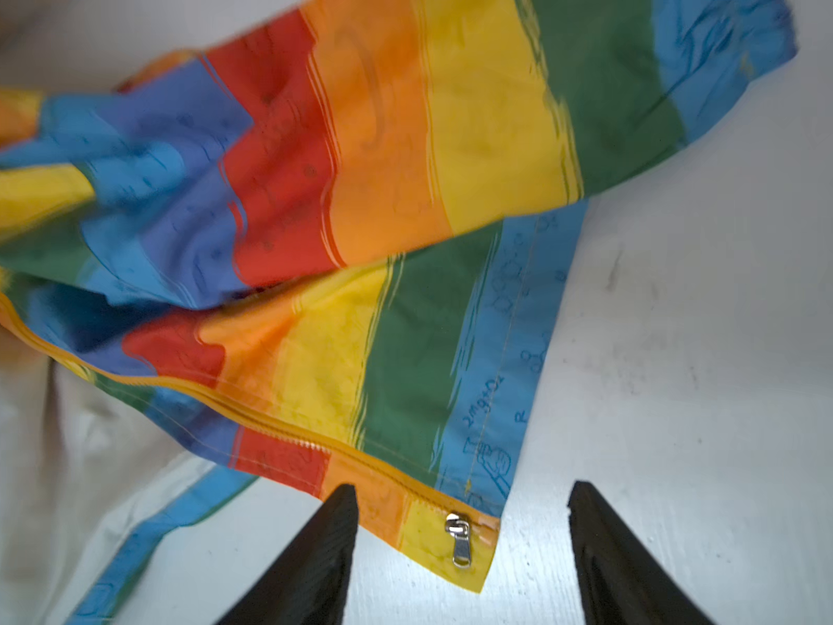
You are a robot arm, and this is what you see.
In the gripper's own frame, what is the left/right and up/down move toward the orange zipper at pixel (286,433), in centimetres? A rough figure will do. 10 centimetres to the left and 7 centimetres down.
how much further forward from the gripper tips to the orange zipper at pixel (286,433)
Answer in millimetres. ~94 millimetres.
